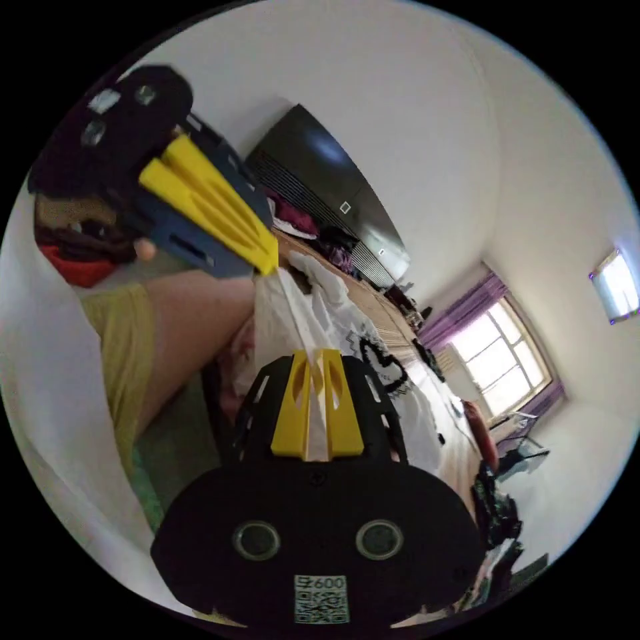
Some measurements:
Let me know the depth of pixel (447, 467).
~0.74 m

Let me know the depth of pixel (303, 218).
~1.29 m

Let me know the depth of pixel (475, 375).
~5.38 m

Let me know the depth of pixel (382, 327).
~1.42 m

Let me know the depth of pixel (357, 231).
~2.31 m

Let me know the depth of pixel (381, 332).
~1.28 m

